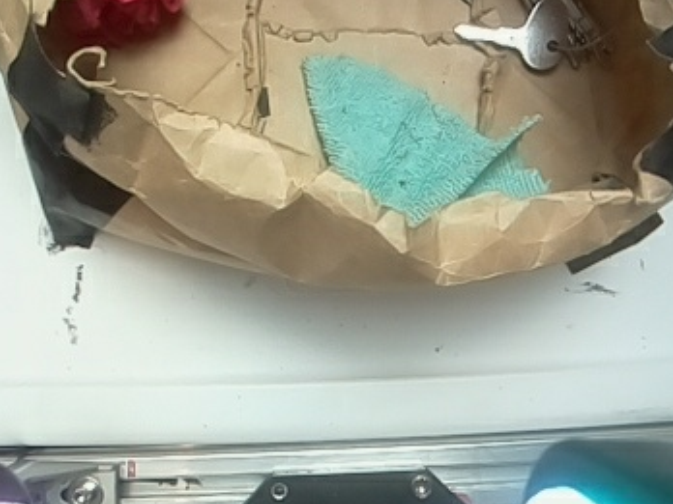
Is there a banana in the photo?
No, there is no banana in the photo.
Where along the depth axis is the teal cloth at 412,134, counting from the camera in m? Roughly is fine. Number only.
0.31
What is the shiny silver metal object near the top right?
A key
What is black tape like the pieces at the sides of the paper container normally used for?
It is normally used to stick things together or hold them in place.
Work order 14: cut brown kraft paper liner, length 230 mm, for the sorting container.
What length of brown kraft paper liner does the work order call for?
The work order calls for a length of 230 mm.
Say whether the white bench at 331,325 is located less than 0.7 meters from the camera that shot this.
Yep
